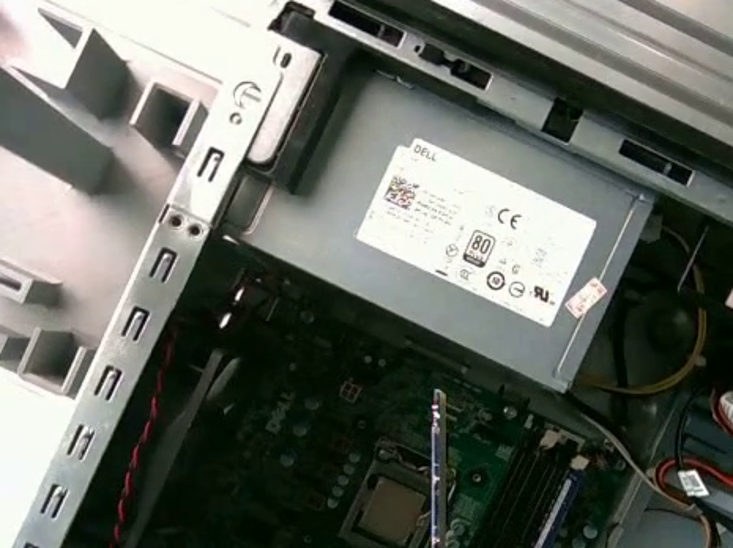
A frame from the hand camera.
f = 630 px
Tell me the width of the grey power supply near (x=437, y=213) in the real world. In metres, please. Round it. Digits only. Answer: 0.08
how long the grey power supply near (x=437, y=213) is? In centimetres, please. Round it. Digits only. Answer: 12
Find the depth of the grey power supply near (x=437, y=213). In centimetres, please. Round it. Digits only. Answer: 23
